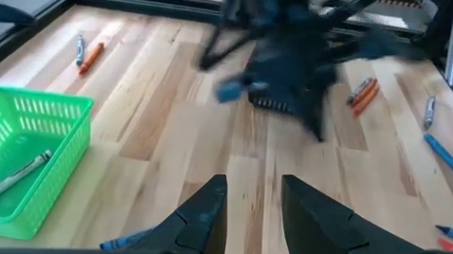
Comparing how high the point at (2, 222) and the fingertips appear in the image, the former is lower.
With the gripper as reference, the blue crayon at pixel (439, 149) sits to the right.
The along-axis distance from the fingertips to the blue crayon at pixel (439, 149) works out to 28 cm.
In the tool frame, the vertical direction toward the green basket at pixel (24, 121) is down.
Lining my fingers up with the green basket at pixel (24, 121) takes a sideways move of 25 cm left.
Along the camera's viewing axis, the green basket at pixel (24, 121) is 35 cm out.
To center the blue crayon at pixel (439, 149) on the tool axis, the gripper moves 27 cm right and 10 cm down.
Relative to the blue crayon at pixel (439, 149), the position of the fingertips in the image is lower.
